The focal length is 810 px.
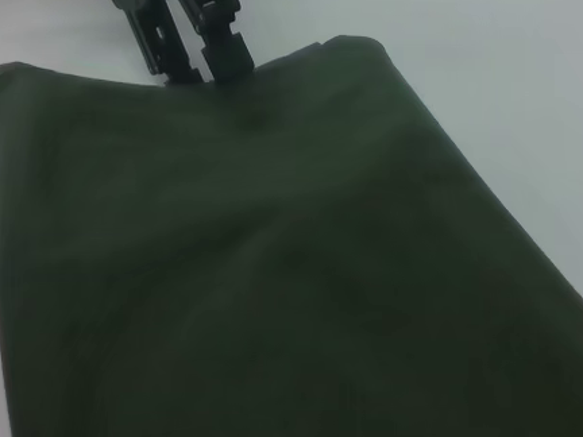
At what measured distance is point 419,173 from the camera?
385mm

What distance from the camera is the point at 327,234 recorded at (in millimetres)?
348

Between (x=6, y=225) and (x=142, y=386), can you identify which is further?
(x=6, y=225)

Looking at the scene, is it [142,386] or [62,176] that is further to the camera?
[62,176]

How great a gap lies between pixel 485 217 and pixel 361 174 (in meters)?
0.060

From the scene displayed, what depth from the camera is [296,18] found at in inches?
20.50

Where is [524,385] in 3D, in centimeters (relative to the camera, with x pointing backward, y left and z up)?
(-29.6, -8.4, -6.0)

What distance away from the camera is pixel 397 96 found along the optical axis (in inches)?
17.16

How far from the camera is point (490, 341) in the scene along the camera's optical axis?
31.1 centimetres

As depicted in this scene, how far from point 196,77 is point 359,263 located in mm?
179

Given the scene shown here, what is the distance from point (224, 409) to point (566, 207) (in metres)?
0.189

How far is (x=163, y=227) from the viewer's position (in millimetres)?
347

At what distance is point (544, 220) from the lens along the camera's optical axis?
37.1 centimetres

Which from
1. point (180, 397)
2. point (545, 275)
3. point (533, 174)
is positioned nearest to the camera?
point (180, 397)

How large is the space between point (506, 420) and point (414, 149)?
0.508ft

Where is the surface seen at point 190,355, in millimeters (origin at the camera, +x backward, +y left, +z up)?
(-302, 37, -50)

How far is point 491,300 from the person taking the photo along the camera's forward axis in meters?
0.327

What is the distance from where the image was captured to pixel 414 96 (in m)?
0.438

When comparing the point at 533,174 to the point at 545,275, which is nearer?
the point at 545,275

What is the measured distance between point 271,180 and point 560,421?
0.163m

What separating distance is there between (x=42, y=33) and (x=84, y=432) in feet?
0.981

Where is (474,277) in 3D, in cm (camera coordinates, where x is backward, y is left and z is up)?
(-33.6, -7.5, -2.4)

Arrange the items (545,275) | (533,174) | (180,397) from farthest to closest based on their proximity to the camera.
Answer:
1. (533,174)
2. (545,275)
3. (180,397)
